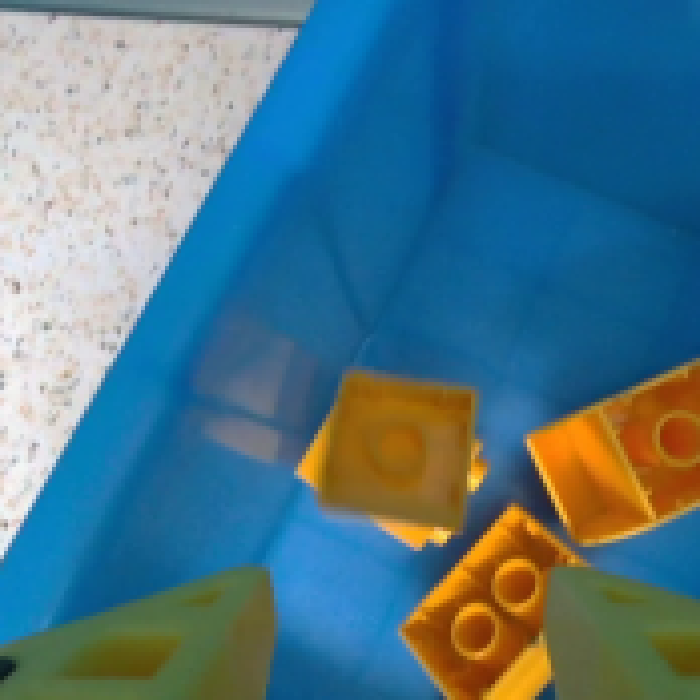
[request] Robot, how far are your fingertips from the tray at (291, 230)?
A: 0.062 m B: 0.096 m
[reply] A
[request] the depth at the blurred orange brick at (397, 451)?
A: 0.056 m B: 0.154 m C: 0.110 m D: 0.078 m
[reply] B
